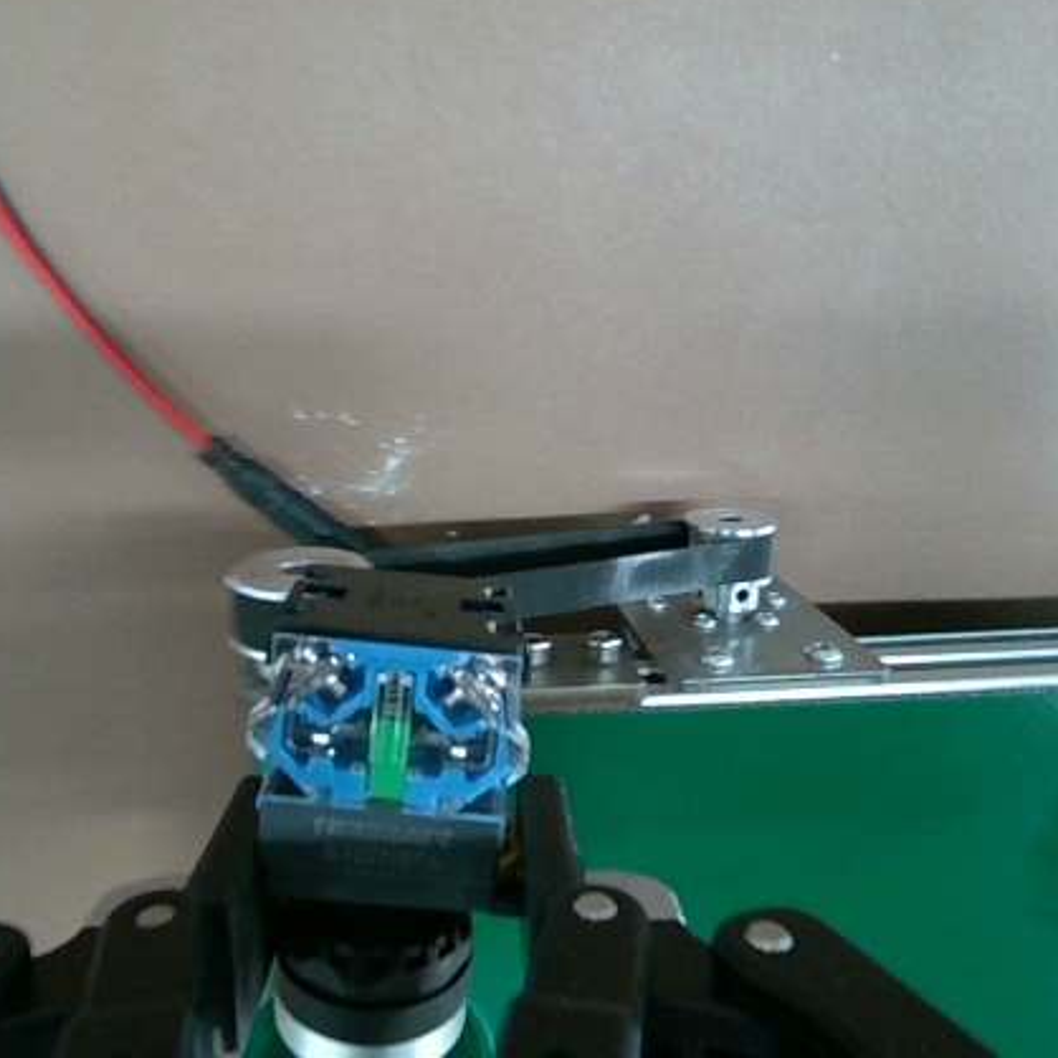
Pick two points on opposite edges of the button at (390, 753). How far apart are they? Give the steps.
Actual size ≈ 1.8 cm
Edge pixels: (387, 806), (395, 672)
Size in the image = √((395 − 387)² + (806 − 672)²) = 134 px
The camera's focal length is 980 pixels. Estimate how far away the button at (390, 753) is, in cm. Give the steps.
Distance = focal length × actual size / size in the image = 980 × 1.8 / 134 = 13.2 cm
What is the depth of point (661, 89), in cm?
24.0
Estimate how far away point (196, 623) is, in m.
0.257
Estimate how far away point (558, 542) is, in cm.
23.0
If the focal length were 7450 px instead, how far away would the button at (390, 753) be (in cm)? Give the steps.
Distance = focal length × actual size / size in the image = 7450 × 1.8 / 134 = 100.1 cm
